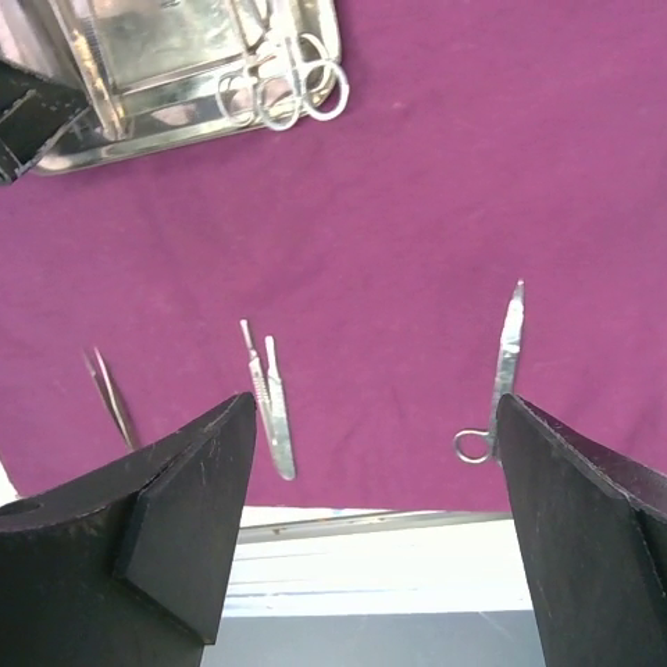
**Determine the left-right offset of the cloth located at (506,146) from the fingertips. (in centimetres) No need to be exact. Return JSON. Count right as positive.**
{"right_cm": 7}

**How far sideways must you move the gripper to be aligned with the scissors located at (510,341)? (in centimetres) No need to be exact. Return JSON. Positive means right.**
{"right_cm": 8}

**How far in front of the tool tip does the scissors located at (510,341) sit along the approach axis, ignoring sideways offset? (in centimetres) No need to be exact. Return JSON.**
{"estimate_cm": 13}

**What's the remaining forward stroke to the cloth located at (506,146)? (in centimetres) No need to be exact. Return JSON.**
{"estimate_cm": 18}

